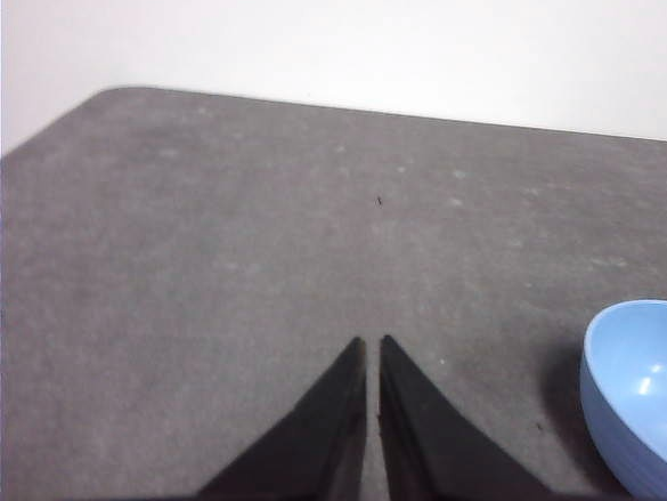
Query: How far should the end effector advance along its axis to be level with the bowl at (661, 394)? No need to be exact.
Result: Close to 0.14 meters.
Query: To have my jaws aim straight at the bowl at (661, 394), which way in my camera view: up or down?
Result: Down, in the image.
